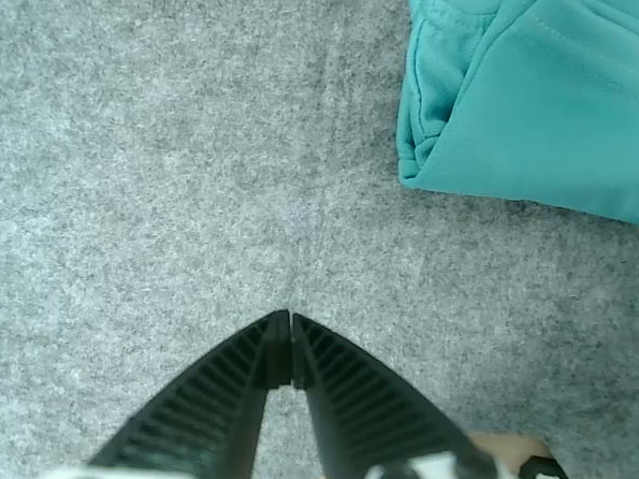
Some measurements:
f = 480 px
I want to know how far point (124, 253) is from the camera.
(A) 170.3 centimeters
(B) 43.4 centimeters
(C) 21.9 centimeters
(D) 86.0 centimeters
C
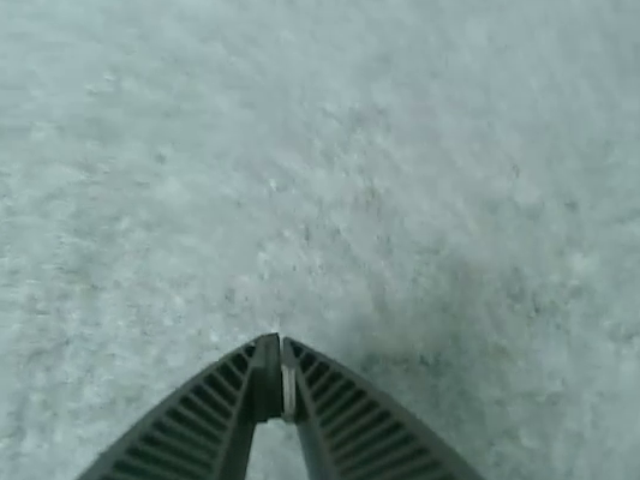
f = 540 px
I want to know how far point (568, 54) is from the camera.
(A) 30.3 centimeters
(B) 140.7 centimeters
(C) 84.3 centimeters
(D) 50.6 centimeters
A
